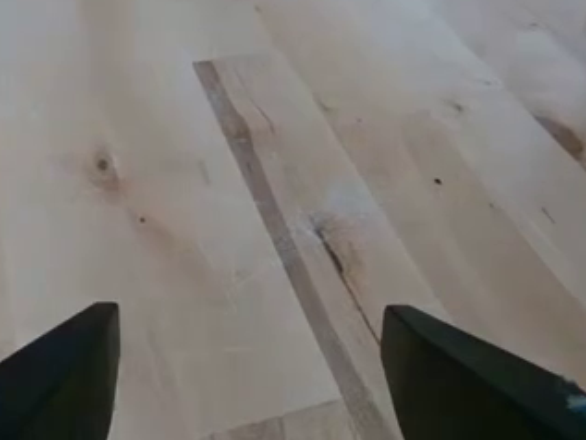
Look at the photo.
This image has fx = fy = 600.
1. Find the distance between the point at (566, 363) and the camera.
About 19.5 cm.
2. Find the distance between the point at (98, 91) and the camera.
About 24.8 cm.
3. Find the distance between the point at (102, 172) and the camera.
About 21.8 cm.
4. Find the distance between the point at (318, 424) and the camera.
About 17.0 cm.
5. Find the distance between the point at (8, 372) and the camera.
About 7.0 cm.
